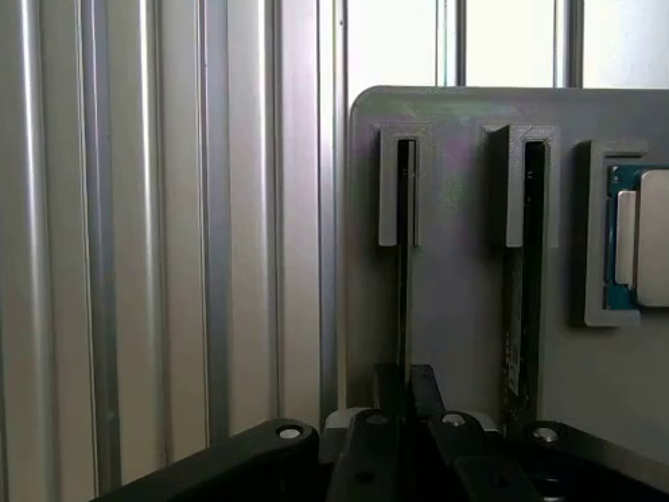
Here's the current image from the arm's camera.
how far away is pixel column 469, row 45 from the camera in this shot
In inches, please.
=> Roughly 6.8 inches from the viewpoint.
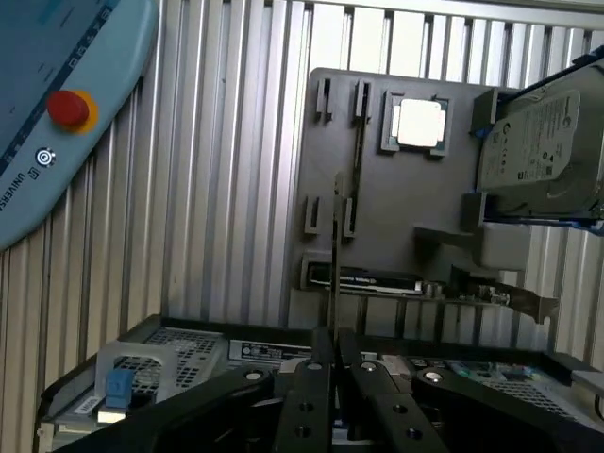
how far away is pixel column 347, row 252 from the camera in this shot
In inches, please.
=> Roughly 14.3 inches from the viewpoint.
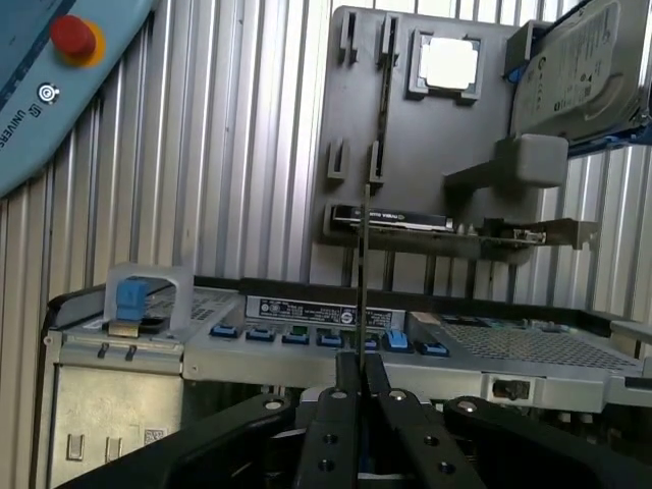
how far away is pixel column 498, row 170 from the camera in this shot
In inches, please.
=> Roughly 10.1 inches from the viewpoint.
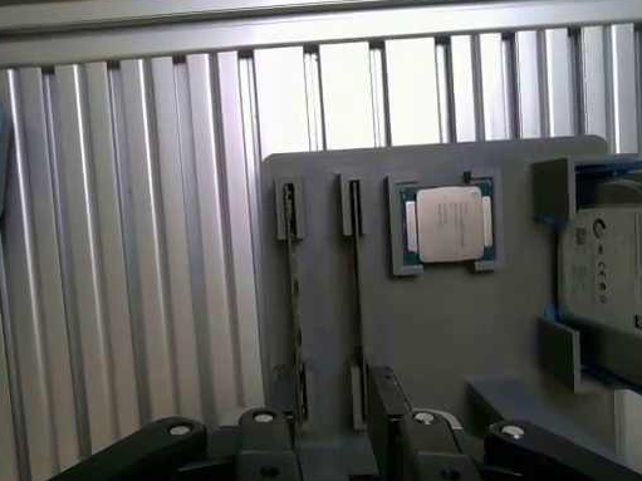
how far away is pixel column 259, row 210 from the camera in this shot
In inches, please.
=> Roughly 11.9 inches from the viewpoint.
